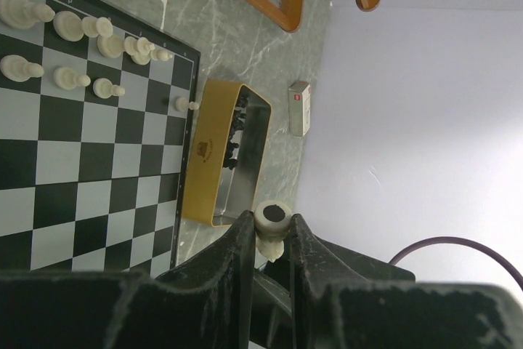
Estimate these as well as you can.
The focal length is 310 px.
Query: width of the white pawn located at (19, 70)?
Result: 15 mm
Query: Which one is farther, camera-wise: the board located at (83, 154) or the white pawn located at (19, 70)?
Result: the board
Query: What's the biggest dimension of the white pawn located at (19, 70)?
Result: 23 mm
